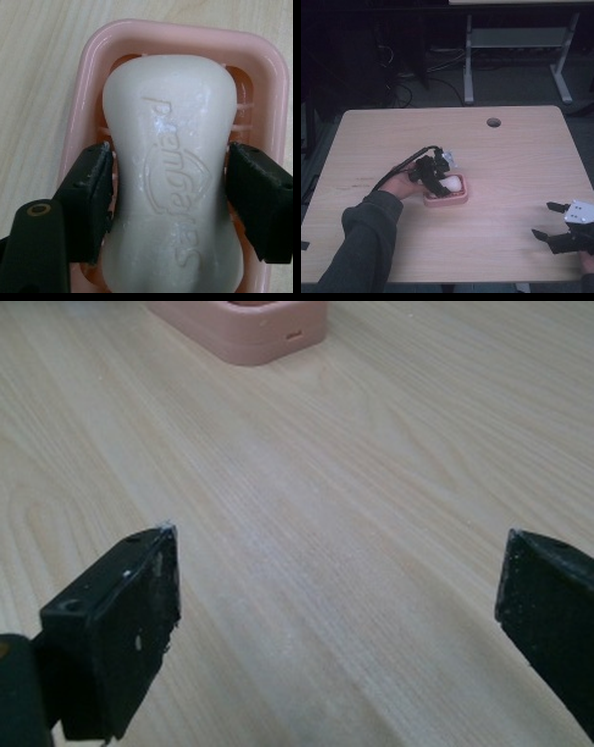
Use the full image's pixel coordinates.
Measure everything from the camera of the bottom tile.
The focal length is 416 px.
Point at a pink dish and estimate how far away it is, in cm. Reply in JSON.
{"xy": [243, 320], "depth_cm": 24.0}
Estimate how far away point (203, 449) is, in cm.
20.6
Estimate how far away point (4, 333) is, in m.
0.259
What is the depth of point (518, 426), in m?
0.239
